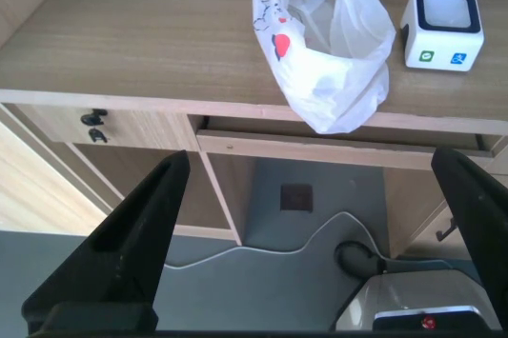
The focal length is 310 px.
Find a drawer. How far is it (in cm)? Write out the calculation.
Pixel: (132, 129)
Endpoints: (32, 122), (193, 132)
Span in the image = √((193 - 32)² + (132 - 122)²) = 161 px
Physical span ≈ 29.6 cm
Distance from the camera = focal length · physical span / span in the image = 310 · 29.6 / 161 = 57.0 cm
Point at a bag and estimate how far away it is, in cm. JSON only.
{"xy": [325, 33], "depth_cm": 48.9}
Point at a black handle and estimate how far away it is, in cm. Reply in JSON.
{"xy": [442, 234], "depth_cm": 77.8}
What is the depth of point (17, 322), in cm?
98.7
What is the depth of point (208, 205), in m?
1.043
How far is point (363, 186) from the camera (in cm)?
119.8
